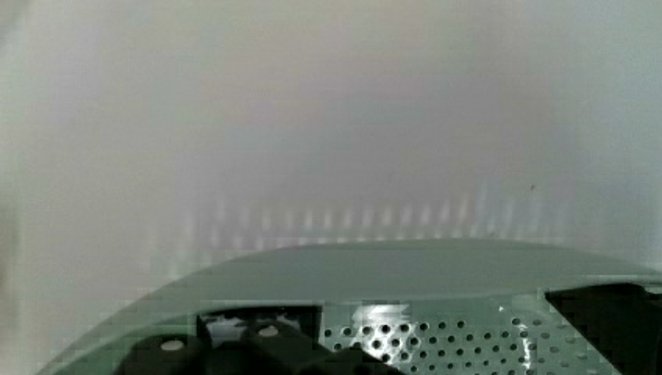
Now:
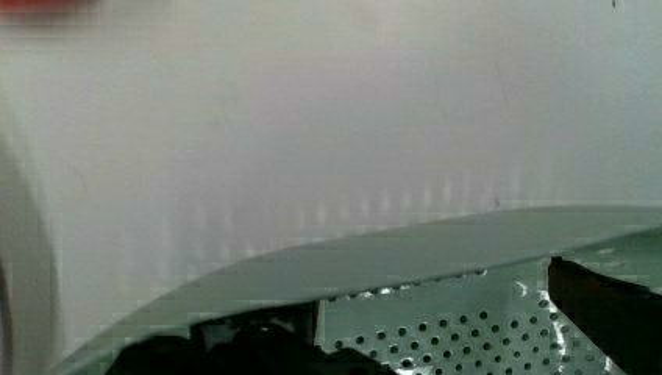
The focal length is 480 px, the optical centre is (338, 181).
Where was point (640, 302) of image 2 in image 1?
on the gripper
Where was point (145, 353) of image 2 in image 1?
on the gripper
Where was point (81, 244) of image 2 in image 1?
out of view
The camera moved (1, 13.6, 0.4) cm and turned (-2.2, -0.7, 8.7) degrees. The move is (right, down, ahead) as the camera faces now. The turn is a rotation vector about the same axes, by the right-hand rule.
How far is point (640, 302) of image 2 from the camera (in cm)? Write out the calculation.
Match in image 1: it moves with the camera, so can't triangulate
Estimated depth ≈ 12.3 cm
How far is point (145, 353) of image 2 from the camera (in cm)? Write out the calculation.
Match in image 1: it moves with the camera, so can't triangulate
Estimated depth ≈ 9.5 cm
